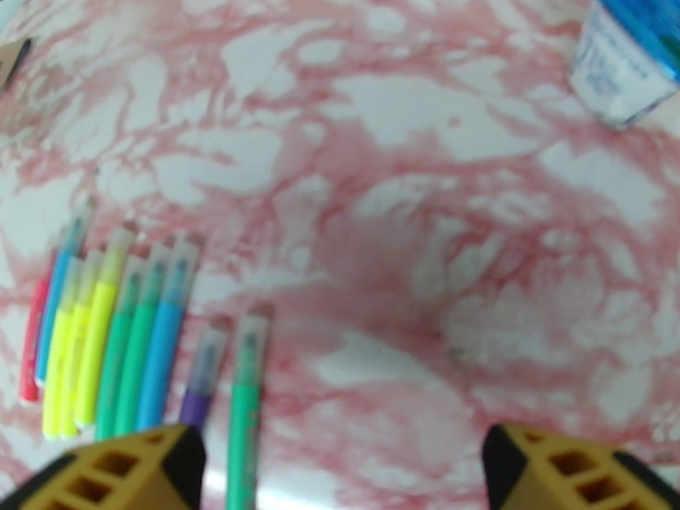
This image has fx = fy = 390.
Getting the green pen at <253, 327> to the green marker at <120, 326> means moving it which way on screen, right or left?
left
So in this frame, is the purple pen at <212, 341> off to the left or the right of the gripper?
left
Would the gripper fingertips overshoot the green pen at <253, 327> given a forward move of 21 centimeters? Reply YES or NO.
YES
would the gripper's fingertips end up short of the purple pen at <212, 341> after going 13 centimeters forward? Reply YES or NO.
NO
